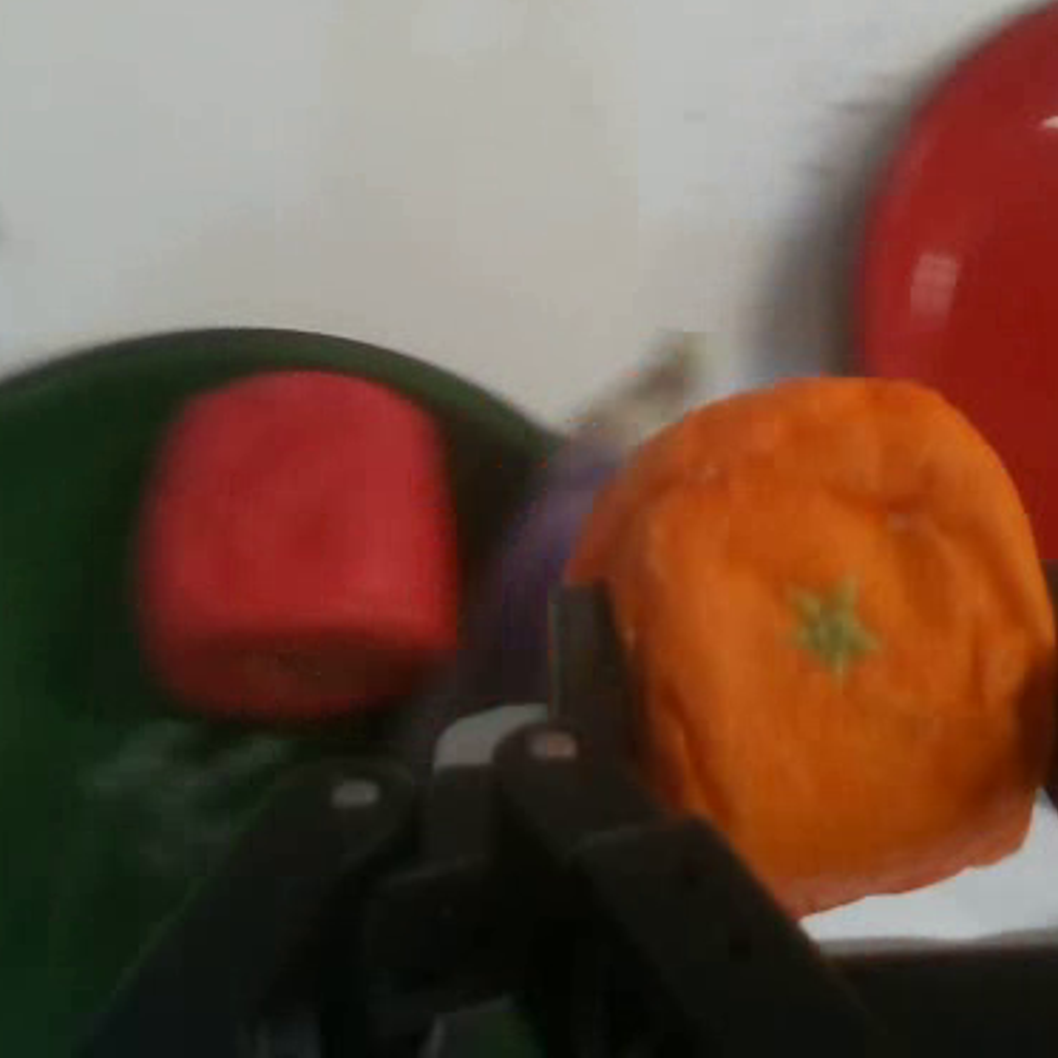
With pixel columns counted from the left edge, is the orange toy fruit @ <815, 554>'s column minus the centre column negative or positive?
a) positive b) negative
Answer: a
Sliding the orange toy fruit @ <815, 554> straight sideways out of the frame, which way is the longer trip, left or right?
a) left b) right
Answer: a
